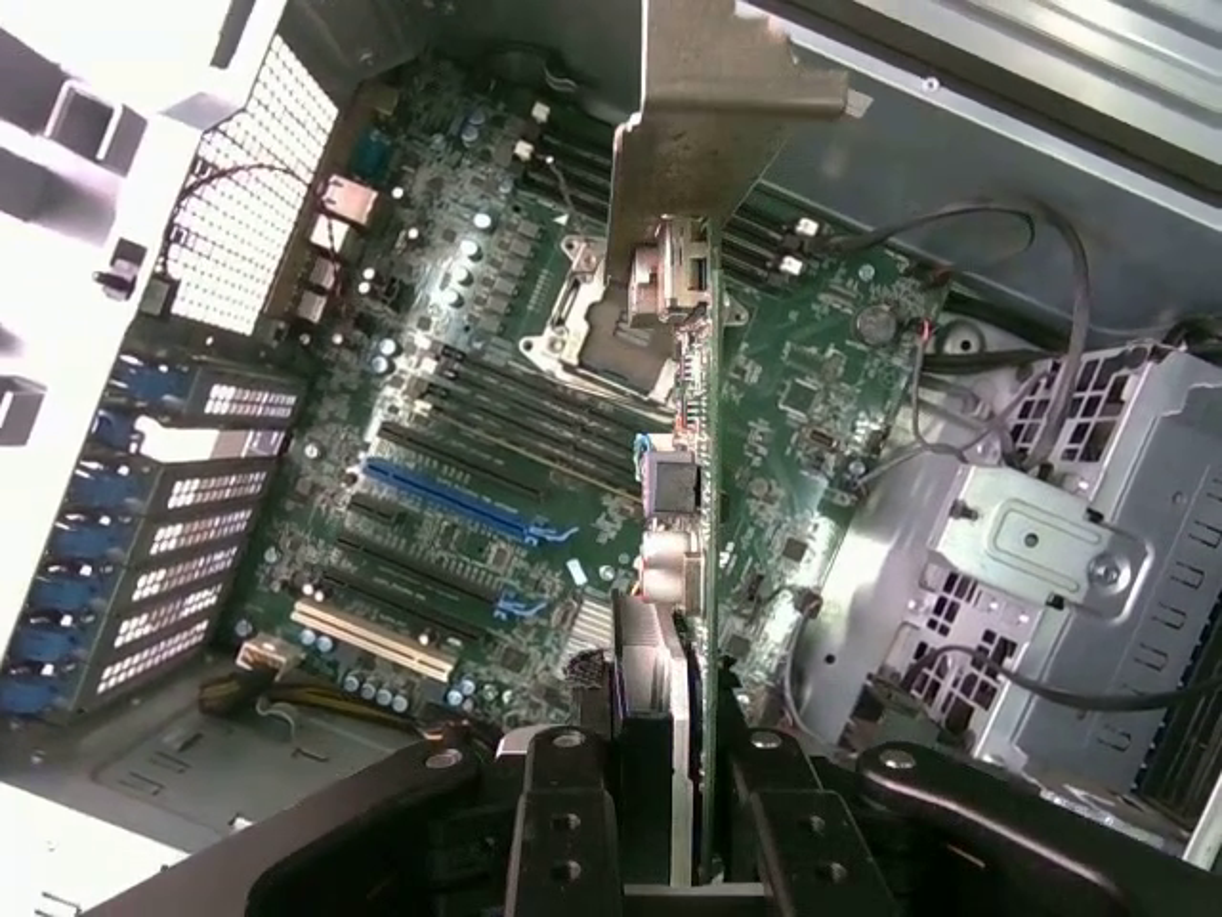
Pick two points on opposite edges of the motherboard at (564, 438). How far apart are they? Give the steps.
Physical span ≈ 30.1 cm
Endpoints: (290, 331), (838, 546)
Apparent span = √((838 − 290)² + (546 − 331)²) = 589 px
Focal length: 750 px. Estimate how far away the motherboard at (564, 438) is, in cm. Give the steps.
Depth = focal length × physical span ÷ apparent span = 750 × 30.1 ÷ 589 = 38.3 cm
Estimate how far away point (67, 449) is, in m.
0.238
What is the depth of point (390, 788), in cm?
9.4
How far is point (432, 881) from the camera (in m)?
0.097
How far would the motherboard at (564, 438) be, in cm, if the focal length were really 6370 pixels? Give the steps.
Depth = focal length × physical span ÷ apparent span = 6370 × 30.1 ÷ 589 = 325.5 cm
